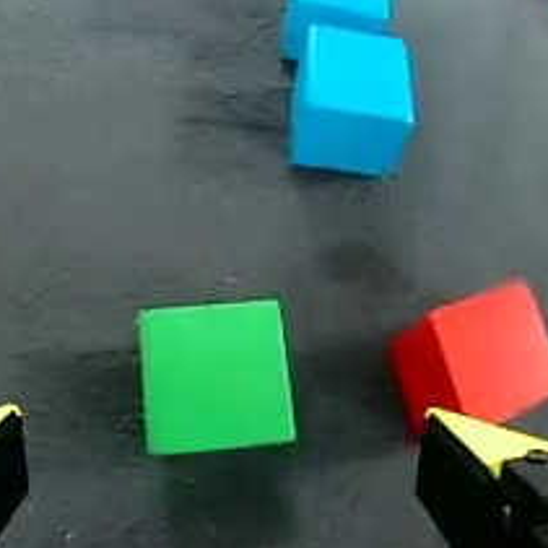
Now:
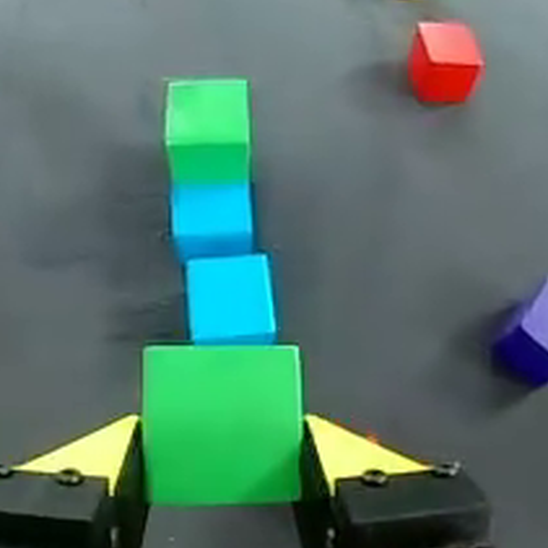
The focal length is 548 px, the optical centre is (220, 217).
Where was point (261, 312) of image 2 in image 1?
[396, 98]
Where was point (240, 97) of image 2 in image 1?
out of view
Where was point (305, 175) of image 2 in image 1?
[429, 15]
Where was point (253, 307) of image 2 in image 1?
[387, 90]
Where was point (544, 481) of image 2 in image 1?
out of view
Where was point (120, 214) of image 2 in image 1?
out of view
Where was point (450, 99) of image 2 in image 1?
out of view
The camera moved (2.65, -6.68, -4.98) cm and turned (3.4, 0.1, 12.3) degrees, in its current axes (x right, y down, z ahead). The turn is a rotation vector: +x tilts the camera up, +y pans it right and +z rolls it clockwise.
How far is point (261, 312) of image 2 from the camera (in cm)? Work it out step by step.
Same point in image 1: (396, 98)
Lens distortion: too large to triangulate
Depth by eye ≈ 19.2 cm
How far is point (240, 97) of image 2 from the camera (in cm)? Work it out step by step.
Same point in image 1: out of view, so can't triangulate
Depth by eye ≈ 20.3 cm
